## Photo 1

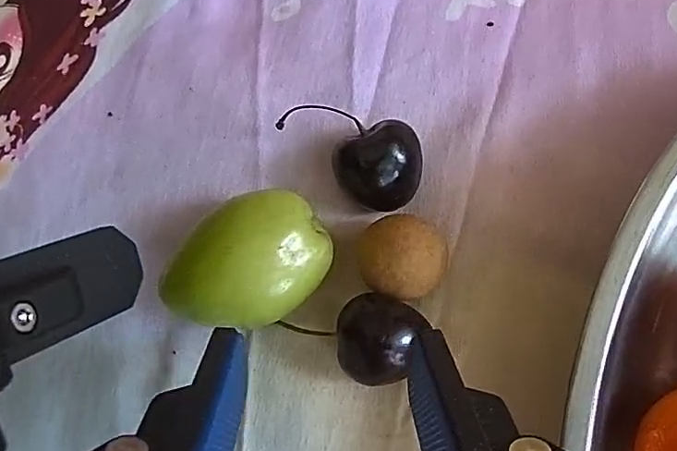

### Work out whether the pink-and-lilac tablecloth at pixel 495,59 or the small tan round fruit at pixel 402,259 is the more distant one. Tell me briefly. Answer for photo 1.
the pink-and-lilac tablecloth

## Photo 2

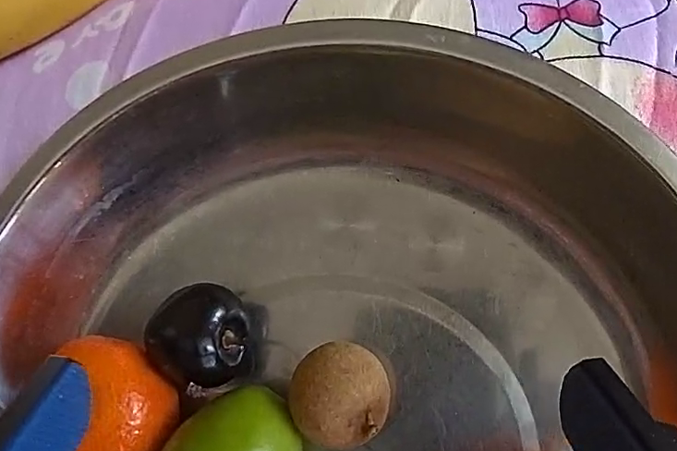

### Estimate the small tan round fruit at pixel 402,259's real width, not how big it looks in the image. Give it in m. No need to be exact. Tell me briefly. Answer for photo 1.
0.03m, roughly.

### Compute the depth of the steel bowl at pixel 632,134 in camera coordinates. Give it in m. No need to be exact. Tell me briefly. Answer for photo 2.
It's 0.12m away.

